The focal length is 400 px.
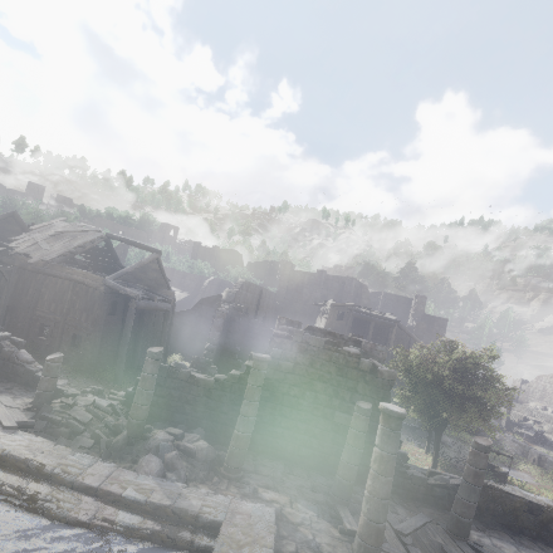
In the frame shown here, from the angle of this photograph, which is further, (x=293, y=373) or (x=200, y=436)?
(x=293, y=373)

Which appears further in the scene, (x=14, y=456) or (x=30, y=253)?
(x=30, y=253)

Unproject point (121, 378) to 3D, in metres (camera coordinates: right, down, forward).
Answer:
(-9.06, 6.07, 22.48)

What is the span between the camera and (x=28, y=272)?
987 inches

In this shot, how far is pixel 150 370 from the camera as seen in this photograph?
12625mm

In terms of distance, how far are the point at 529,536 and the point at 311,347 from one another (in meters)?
10.0

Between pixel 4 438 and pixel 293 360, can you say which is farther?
pixel 293 360

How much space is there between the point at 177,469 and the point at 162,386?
439 cm

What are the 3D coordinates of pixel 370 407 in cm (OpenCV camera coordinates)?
(284, 413, 1240)

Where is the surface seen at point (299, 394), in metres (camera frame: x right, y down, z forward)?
(0.83, 4.56, 15.11)

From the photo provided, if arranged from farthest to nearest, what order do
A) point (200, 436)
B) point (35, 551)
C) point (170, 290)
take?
point (170, 290), point (200, 436), point (35, 551)

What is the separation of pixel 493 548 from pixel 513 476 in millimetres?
21933

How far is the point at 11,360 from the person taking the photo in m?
15.7

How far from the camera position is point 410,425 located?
35486 mm

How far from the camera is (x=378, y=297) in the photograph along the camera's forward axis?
64.8 meters

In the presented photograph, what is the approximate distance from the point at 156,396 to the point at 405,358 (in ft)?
59.4

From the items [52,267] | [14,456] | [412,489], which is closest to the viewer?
[14,456]

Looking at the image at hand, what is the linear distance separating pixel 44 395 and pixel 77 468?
4.11 m

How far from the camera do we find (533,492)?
27962mm

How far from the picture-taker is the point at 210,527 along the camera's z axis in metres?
9.25

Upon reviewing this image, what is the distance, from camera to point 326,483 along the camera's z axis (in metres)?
13.9

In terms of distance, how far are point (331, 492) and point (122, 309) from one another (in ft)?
59.4

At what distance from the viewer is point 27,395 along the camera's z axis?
14795mm
